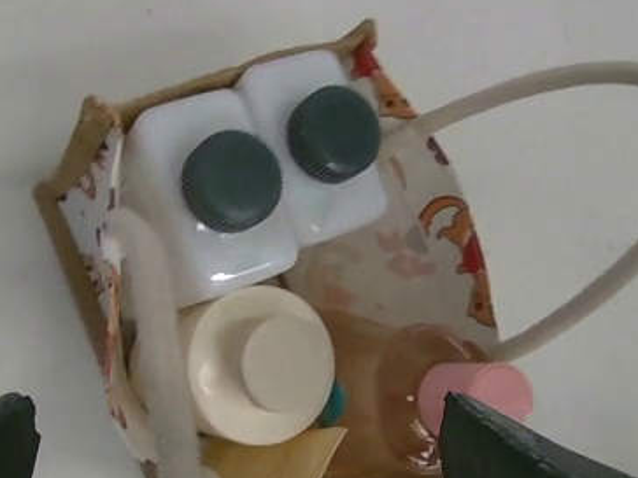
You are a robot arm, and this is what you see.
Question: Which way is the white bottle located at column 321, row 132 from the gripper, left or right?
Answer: I'm going with right.

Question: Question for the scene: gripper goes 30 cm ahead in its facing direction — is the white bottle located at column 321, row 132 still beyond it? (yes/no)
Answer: No

